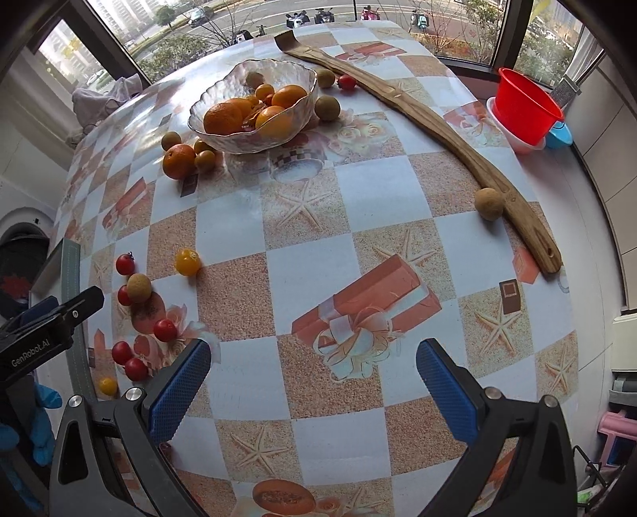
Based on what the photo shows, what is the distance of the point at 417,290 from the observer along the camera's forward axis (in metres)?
0.159

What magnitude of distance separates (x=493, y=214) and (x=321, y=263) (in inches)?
5.52

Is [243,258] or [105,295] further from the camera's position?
[105,295]

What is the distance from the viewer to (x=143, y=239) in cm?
21.4

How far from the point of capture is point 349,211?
0.596 feet

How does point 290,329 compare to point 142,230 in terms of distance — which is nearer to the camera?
point 290,329

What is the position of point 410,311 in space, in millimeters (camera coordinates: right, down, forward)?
(67, 27, 157)

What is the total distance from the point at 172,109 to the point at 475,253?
1.423 ft

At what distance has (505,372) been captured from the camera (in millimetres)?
131

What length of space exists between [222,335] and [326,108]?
0.219 meters

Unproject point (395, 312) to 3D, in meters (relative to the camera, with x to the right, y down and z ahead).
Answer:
(0.057, 0.028, 0.159)

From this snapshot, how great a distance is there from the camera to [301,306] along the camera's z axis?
17.1 cm

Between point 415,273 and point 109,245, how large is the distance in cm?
33.5

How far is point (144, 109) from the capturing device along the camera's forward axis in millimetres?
298

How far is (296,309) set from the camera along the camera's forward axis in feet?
0.560

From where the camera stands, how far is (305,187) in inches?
7.62

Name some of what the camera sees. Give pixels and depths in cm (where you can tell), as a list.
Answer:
- checked tablecloth [358,183]: 18.6 cm
- tan fruit [489,203]: 14.4 cm
- long wooden stick [438,131]: 17.4 cm
- red basin [524,105]
- glass bowl [255,137]

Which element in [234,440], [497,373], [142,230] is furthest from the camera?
[142,230]
